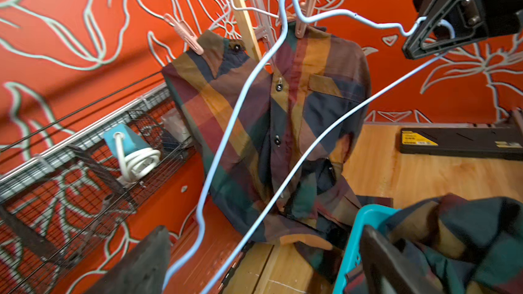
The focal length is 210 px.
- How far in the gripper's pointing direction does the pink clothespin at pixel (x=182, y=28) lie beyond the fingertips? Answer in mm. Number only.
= 314
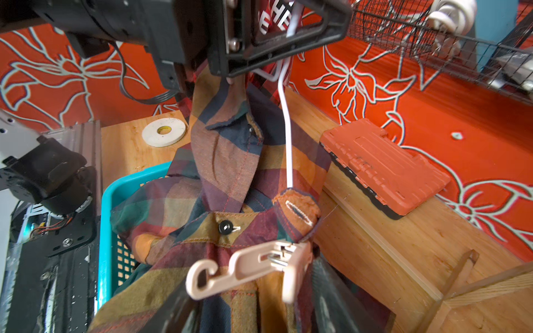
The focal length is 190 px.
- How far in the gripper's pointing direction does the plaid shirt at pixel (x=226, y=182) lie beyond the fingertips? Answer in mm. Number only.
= 94
